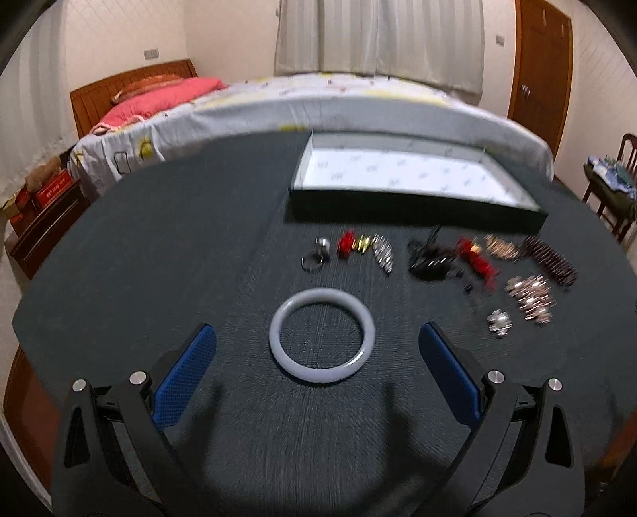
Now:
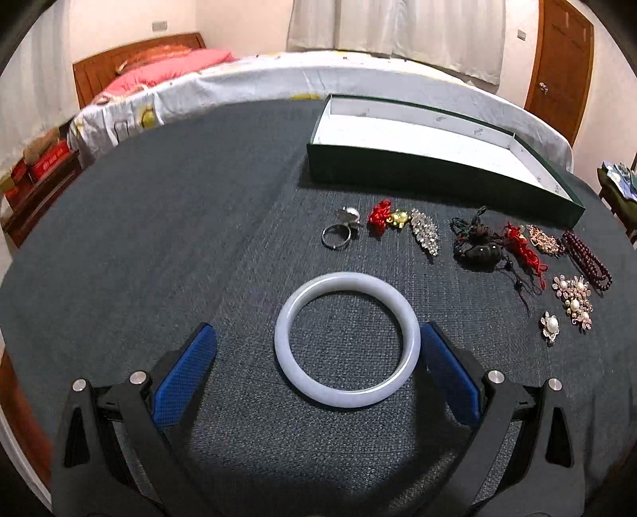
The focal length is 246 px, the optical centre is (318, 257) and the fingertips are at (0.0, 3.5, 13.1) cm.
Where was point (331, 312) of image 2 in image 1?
[308, 317]
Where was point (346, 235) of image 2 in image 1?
[319, 260]
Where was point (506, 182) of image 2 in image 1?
[464, 203]
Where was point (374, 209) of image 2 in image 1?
[342, 239]
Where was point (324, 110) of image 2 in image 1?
[306, 148]
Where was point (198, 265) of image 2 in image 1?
[208, 287]
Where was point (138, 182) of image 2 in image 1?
[147, 218]
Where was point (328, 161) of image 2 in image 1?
[307, 200]
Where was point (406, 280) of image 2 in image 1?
[366, 292]
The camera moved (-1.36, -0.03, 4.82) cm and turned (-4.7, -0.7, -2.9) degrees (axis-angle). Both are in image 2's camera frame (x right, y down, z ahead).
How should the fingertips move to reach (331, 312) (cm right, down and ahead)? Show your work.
In image 1: (308, 317)
Lens distortion: small
Corrected for the turn = (308, 317) rotated by (4.7, 0.7, 2.9) degrees = (309, 295)
Disparity in x = 309 − 331 = -22 px
Pixels from centre = 309 − 318 = -9 px
Depth = (focal length × move right − pixels from centre × move ahead) ÷ disparity = (246 × (-1.36) − (-9) × 4.82) ÷ (-22) = (-334.56 − (-43.38)) ÷ (-22) = -291.18 ÷ (-22) = 13.2 cm
Right of the camera = (x − centre x) × depth ÷ focal length = (331 − 318) × 13.2 ÷ 246 = 0.7 cm
Down from the camera = (y − centre y) × depth ÷ focal length = (312 − 257) × 13.2 ÷ 246 = 3.0 cm
From the fingertips = (right, down, depth) − fingertips = (0.7, 3.0, 13.2) − (0.0, 3.5, 13.1) = (0.7, -0.5, 0.1) cm
Between the fingers? yes
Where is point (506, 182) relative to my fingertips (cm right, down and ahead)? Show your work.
In image 1: (464, 203)
Lens distortion: too large to triangulate
Depth ≈ 16.3 cm
Right of the camera ≈ 16.7 cm
Down from the camera ≈ -6.7 cm
From the fingertips = (right, down, depth) − fingertips = (16.7, -6.7, 16.3) − (0.0, 3.5, 13.1) = (16.7, -10.2, 3.2) cm
Between the fingers? no
